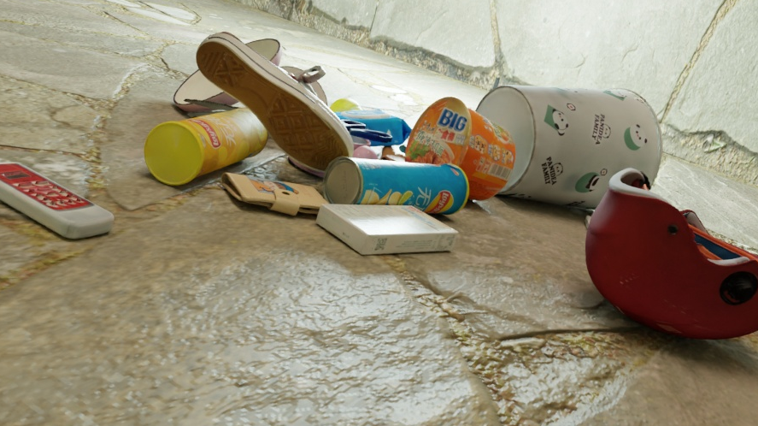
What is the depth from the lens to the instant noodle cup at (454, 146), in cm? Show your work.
Edge pixels: (417, 120), (508, 176)
Physical size across the view ≈ 16.5 cm
Size in the image = √((508 - 417)² + (176 - 120)²) = 107 px
Focal length ≈ 780 px
Depth = focal length × physical size / size in the image = 780 × 16.5 / 107 = 120.3 cm
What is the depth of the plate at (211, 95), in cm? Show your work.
Edge pixels: (173, 105), (281, 47)
Physical size across the view ≈ 19.5 cm
Size in the image = √((281 - 173)² + (105 - 47)²) = 123 px
Depth = focal length × physical size / size in the image = 780 × 19.5 / 123 = 123.7 cm
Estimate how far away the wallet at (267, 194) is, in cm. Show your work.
Edge pixels: (223, 184), (326, 202)
Physical size across the view ≈ 12.3 cm
Size in the image = √((326 - 223)² + (202 - 184)²) = 105 px
Depth = focal length × physical size / size in the image = 780 × 12.3 / 105 = 91.4 cm
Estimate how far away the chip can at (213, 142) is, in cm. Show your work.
Edge pixels: (146, 165), (257, 118)
Physical size across the view ≈ 14.8 cm
Size in the image = √((257 - 146)² + (165 - 118)²) = 121 px
Depth = focal length × physical size / size in the image = 780 × 14.8 / 121 = 95.4 cm
